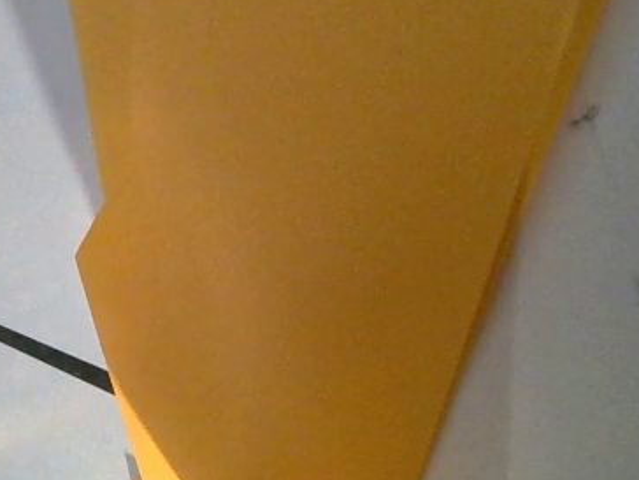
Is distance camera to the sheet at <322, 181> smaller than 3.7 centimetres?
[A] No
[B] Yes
A
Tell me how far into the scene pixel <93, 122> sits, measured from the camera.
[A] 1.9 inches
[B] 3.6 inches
B
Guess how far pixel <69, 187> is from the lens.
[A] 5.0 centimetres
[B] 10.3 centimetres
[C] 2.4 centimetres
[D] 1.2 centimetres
B
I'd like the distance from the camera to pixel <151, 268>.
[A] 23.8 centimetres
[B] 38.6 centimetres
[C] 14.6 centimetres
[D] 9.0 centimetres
D
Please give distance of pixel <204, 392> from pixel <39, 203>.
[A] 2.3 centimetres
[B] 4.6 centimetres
B
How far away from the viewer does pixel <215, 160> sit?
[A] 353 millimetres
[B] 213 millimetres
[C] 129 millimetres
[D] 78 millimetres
D
